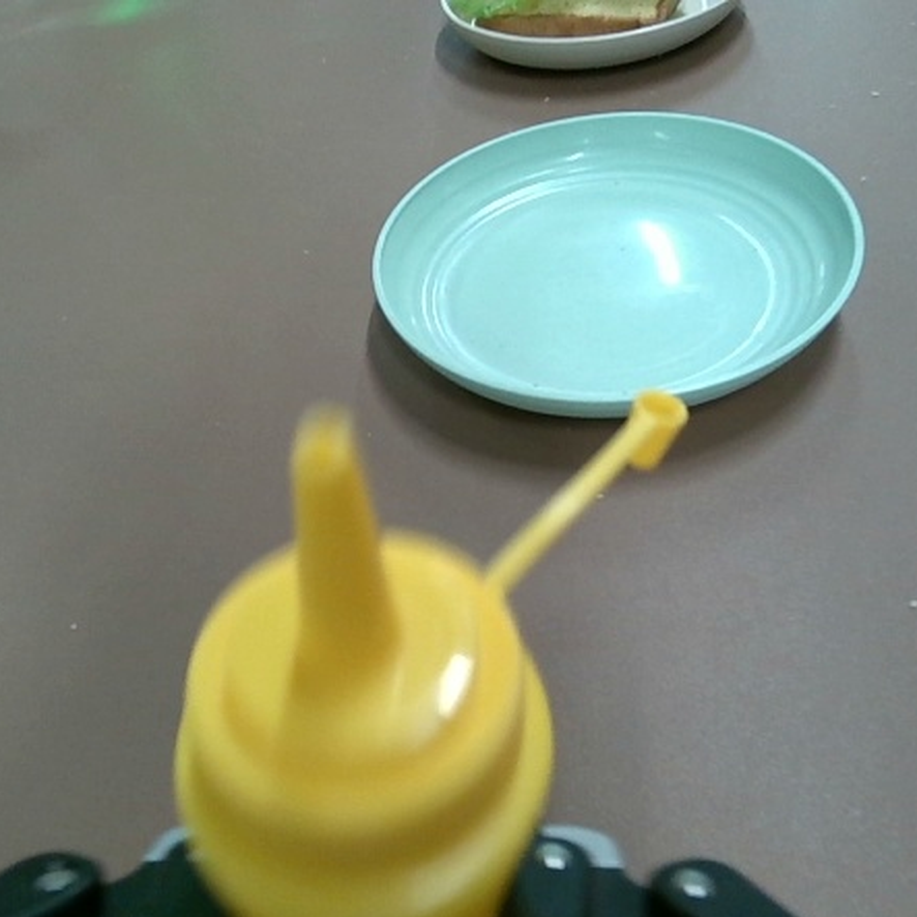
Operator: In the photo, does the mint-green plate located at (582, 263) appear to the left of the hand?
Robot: No.
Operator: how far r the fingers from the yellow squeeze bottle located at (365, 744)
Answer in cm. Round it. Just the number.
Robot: 6
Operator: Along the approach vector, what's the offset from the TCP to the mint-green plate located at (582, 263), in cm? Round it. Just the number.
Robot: 21
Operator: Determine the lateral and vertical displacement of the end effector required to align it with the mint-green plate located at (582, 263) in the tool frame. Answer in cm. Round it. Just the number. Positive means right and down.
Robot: (7, -14)
